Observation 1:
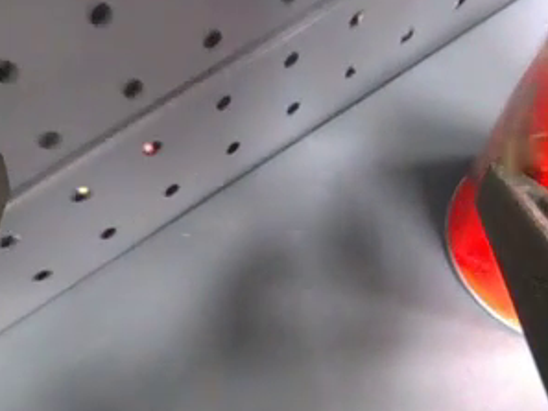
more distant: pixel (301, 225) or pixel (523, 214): pixel (301, 225)
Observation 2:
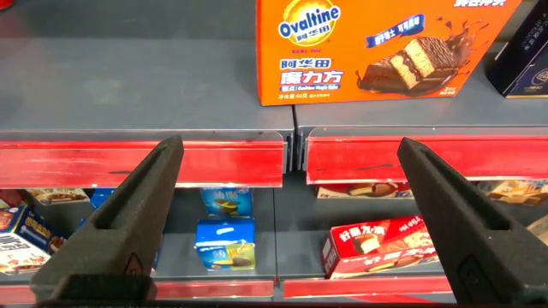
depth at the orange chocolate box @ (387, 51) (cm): 20.8
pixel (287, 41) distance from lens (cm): 19.5
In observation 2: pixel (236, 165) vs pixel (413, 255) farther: pixel (413, 255)
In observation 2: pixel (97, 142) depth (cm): 21.7
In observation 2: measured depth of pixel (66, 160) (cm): 21.9
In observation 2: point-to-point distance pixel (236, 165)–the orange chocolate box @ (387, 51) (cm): 14.4
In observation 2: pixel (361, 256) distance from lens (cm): 45.8
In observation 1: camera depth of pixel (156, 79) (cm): 15.2
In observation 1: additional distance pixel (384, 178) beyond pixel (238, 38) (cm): 4.5
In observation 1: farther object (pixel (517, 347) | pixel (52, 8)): pixel (517, 347)
